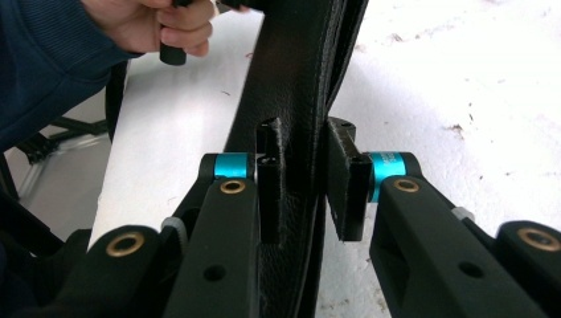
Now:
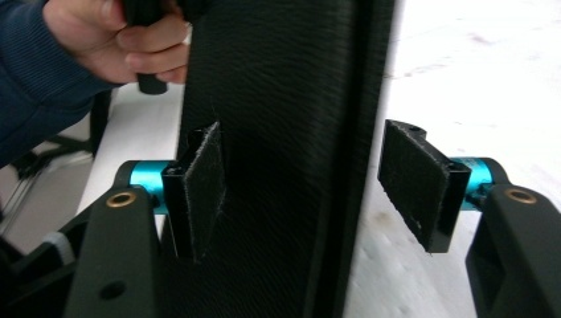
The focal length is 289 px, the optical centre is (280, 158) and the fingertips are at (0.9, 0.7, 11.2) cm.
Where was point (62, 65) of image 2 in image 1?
[89, 35]
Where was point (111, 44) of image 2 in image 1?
[137, 16]
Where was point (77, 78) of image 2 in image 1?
[101, 48]
